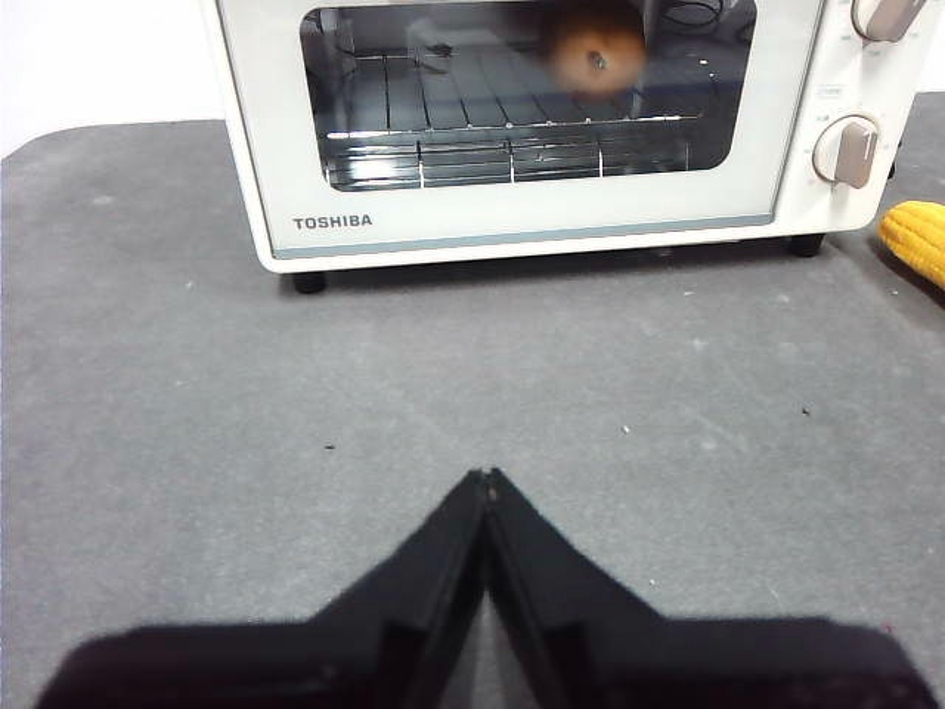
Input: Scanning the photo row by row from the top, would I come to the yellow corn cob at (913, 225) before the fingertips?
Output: yes
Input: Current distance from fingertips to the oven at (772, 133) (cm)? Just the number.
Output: 32.5
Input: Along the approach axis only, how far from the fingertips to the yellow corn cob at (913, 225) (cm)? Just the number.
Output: 30.3
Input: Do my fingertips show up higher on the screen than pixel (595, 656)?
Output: yes
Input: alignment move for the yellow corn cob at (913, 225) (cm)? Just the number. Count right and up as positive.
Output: (25.8, 0.3)
